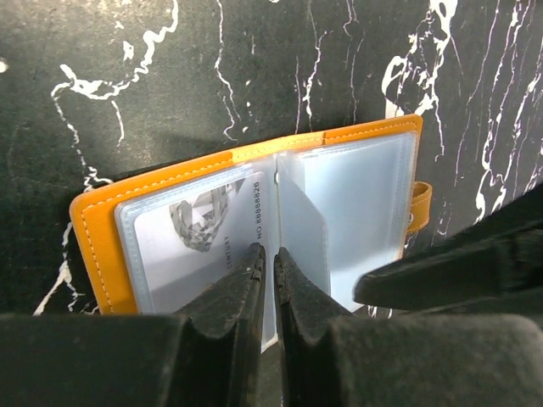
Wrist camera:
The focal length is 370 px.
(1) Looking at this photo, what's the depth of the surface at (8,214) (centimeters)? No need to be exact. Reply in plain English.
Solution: Relative to the camera, the surface at (8,214) sits at a depth of 10 centimeters.
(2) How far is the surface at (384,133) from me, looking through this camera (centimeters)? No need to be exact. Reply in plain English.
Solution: In camera coordinates, the surface at (384,133) has a depth of 18 centimeters.
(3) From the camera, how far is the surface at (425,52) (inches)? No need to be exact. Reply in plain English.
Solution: The distance between the lens and the surface at (425,52) is 8 inches.
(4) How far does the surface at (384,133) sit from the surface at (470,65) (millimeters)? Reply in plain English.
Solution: The real-world distance between the surface at (470,65) and the surface at (384,133) is approximately 104 millimeters.
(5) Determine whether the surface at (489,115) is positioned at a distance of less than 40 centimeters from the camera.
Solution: yes
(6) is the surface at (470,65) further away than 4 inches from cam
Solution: yes
